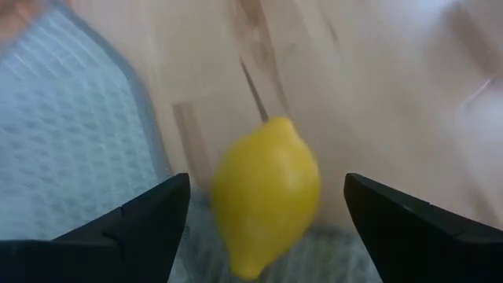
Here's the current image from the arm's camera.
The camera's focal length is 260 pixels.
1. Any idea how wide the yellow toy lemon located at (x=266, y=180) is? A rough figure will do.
About 4 cm, judging by the image.
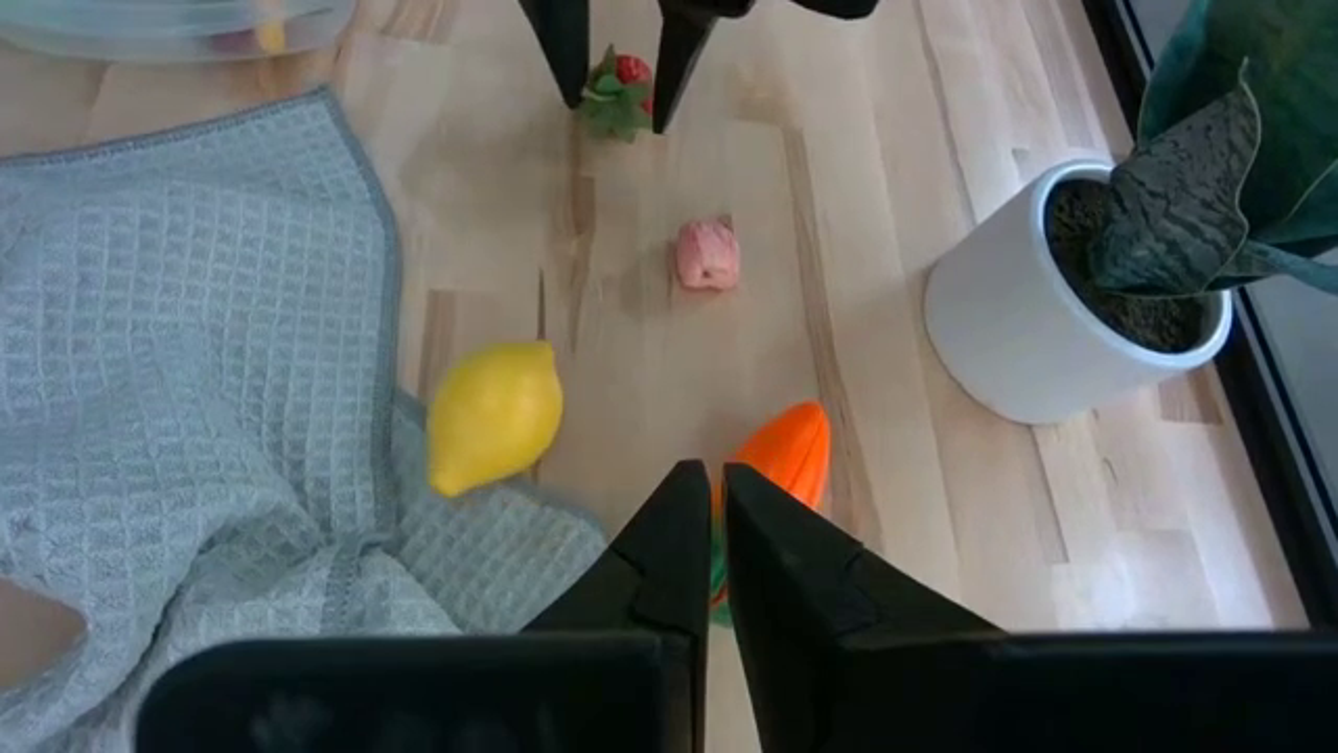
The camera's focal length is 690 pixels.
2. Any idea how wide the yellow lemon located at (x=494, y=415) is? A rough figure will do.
About 4 cm, judging by the image.
